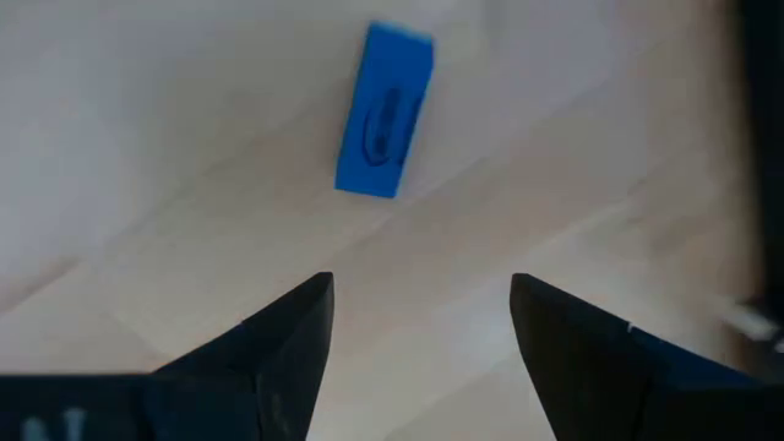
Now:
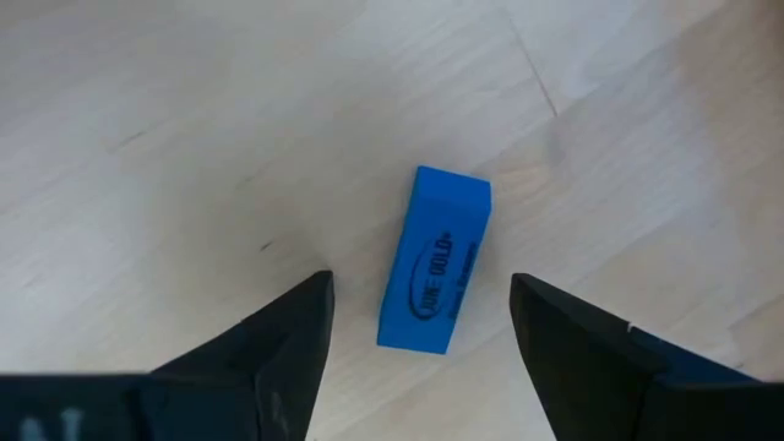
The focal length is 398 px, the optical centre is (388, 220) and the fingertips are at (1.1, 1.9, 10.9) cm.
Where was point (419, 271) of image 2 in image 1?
[370, 123]
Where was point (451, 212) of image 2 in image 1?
[398, 69]
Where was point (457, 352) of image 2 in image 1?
[405, 196]
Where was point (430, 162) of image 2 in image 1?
[382, 19]
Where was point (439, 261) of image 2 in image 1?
[388, 113]
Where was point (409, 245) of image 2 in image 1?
[362, 101]
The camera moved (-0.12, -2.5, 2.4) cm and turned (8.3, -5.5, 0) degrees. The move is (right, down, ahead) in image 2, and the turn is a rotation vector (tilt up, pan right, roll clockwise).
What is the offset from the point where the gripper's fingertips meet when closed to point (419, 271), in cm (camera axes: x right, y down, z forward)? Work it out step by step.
Same point in image 1: (370, 123)
Lens distortion: small
Corrected for the turn = (370, 123) rotated by (-8.3, 5.5, 0) degrees = (408, 182)
Parallax in y = 182 - 271 = -89 px
Pixels from centre = 182 - 220 = -38 px
Depth = (focal length * move down - pixels from centre * move ahead) / parallax = (398 * (-2.5) - (-38) * 2.4) / (-89) = (-995 - (-91.2)) / (-89) = -903.8 / (-89) = 10.2 cm
Right of the camera = (x - centre x) * depth / focal length = (419 - 388) * 10.2 / 398 = 0.8 cm
Down from the camera = (y - centre y) * depth / focal length = (271 - 220) * 10.2 / 398 = 1.3 cm
From the fingertips = (right, down, depth) - fingertips = (0.8, 1.3, 10.2) - (1.1, 1.9, 10.9) = (-0.3, -0.6, -0.7) cm
Would the fingertips close on that exact spot? yes
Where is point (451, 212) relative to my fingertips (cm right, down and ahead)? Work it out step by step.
Same point in image 1: (398, 69)
Lens distortion: small
Corrected for the turn = (398, 69) rotated by (-8.3, 5.5, 0) degrees = (435, 131)
Parallax in y = 131 - 212 = -81 px
Pixels from centre = 131 - 220 = -89 px
Depth = (focal length * move down - pixels from centre * move ahead) / parallax = (398 * (-2.5) - (-89) * 2.4) / (-81) = (-995 - (-213.6)) / (-81) = -781.4 / (-81) = 9.6 cm
Right of the camera = (x - centre x) * depth / focal length = (451 - 388) * 9.6 / 398 = 1.5 cm
Down from the camera = (y - centre y) * depth / focal length = (212 - 220) * 9.6 / 398 = -0.2 cm
From the fingertips = (right, down, depth) - fingertips = (1.5, -0.2, 9.6) - (1.1, 1.9, 10.9) = (0.4, -2.1, -1.3) cm
Would the fingertips close on that exact spot? no
